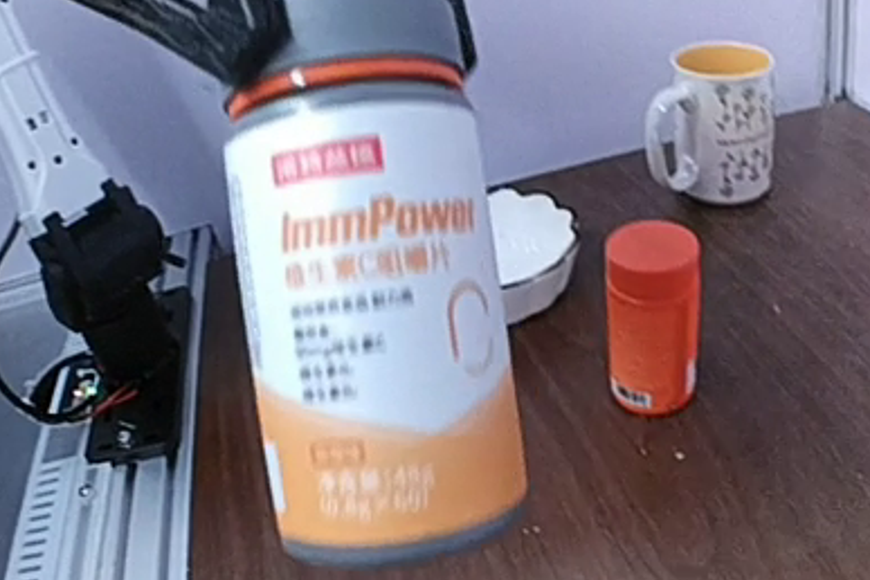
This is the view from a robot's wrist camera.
the cap at (650, 257) width (real) - 5.0 centimetres
the cap at (650, 257) to the white bowl at (536, 239) dist - 16.7 centimetres
depth at the cream mug - 58.7 centimetres
camera-to-white bowl distance - 55.5 centimetres
